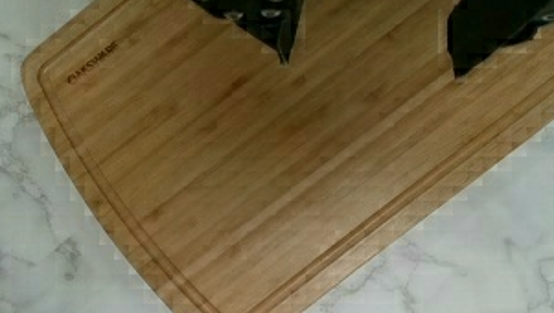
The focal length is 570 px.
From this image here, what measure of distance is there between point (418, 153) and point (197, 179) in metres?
0.171

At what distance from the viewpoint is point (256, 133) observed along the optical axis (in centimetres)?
44.5

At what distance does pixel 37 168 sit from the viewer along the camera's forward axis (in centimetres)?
46.4

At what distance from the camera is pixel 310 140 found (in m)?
0.442

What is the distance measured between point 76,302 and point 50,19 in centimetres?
23.7

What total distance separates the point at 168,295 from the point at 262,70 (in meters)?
0.190

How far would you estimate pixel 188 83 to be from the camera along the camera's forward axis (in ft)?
1.496

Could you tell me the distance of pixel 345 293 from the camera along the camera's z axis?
43.8cm

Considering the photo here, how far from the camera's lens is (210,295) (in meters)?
0.428

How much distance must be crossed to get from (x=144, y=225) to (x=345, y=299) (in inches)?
6.51

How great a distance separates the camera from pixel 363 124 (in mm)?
441

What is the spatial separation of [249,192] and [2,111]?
0.221 meters

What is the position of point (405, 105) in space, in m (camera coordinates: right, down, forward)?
(0.099, -0.039, 0.441)

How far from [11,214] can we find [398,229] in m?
0.311

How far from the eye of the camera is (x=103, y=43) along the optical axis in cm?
46.8

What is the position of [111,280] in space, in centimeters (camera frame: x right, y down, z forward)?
(-13.2, 9.9, 45.0)

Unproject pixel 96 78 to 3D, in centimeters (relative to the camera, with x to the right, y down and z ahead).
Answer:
(-14.8, -6.4, 46.5)

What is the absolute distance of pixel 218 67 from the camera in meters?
0.456
